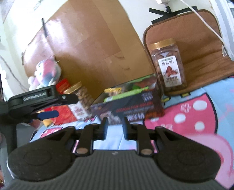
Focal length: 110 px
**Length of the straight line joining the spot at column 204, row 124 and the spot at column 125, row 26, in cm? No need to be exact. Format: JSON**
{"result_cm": 43}

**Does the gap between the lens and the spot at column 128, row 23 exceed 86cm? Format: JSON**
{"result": false}

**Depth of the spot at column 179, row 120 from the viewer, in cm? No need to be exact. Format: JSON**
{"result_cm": 22}

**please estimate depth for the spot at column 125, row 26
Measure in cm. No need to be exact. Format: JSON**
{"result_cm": 38}

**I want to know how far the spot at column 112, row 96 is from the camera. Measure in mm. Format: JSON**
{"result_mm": 349}

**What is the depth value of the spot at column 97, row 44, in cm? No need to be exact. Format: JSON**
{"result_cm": 44}

